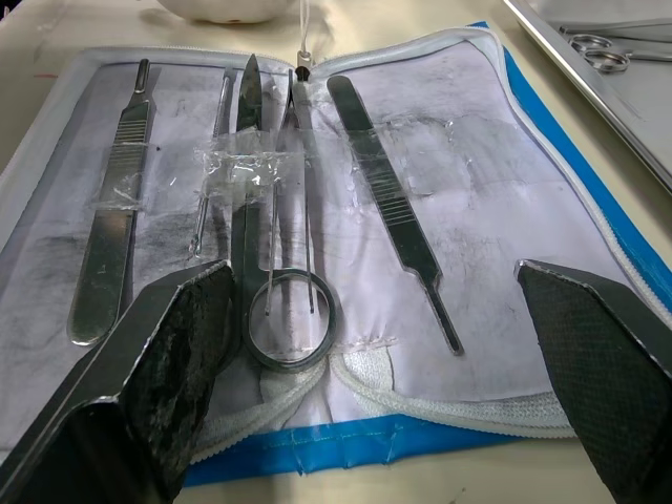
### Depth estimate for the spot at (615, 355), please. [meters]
Approximately 0.064 meters.

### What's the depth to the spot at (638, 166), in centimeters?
The depth is 13.5 centimeters.

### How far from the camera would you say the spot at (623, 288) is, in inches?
About 2.8 inches from the camera.

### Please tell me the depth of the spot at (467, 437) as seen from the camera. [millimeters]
About 78 millimeters from the camera.

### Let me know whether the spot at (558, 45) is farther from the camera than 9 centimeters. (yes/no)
Yes.

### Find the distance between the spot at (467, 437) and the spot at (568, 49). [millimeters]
It comes to 160 millimeters.

